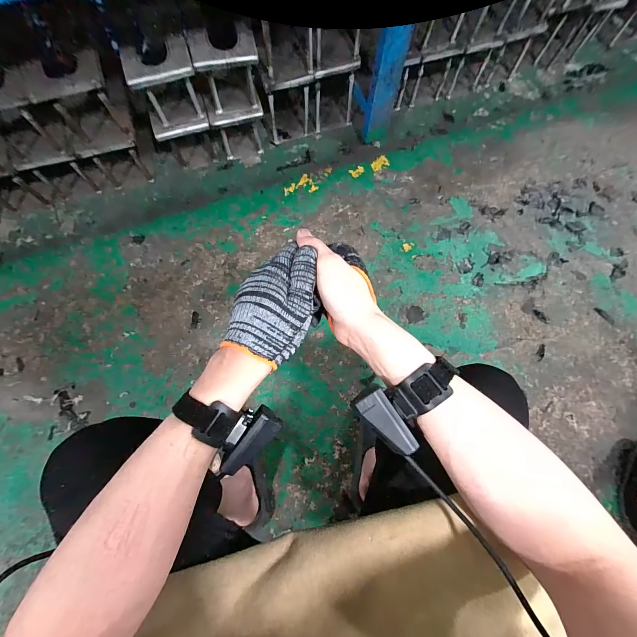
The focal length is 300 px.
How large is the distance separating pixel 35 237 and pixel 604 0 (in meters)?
2.218

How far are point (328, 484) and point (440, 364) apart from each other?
61.0 cm

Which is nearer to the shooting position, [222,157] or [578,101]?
[222,157]

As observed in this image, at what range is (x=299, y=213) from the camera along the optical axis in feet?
3.289

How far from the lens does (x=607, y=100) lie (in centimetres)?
130.3

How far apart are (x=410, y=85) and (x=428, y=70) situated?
5.19 inches

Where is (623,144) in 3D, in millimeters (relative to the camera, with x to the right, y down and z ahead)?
(1209, -692, 1193)

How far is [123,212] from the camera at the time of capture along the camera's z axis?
0.974 m

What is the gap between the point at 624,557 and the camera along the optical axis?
0.223 meters

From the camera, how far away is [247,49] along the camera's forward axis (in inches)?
32.36

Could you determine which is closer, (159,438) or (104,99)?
(159,438)

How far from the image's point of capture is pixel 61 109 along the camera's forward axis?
2.594 feet

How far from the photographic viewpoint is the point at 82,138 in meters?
0.859

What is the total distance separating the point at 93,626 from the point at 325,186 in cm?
109.3

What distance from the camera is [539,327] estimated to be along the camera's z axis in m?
0.889

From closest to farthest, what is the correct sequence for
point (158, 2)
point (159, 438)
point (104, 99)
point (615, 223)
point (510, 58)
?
point (159, 438) < point (158, 2) < point (104, 99) < point (615, 223) < point (510, 58)

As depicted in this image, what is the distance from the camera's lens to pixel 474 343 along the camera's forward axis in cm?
86.2

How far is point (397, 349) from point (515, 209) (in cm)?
104.6

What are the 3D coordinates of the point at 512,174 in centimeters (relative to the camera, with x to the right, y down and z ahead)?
(71.7, -53.2, 111.1)

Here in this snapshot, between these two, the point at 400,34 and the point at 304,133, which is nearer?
the point at 400,34

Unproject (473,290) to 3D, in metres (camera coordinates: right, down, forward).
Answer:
(0.473, -0.085, 0.920)

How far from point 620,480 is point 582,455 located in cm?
10.4

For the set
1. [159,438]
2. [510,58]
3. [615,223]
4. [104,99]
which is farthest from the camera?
[510,58]
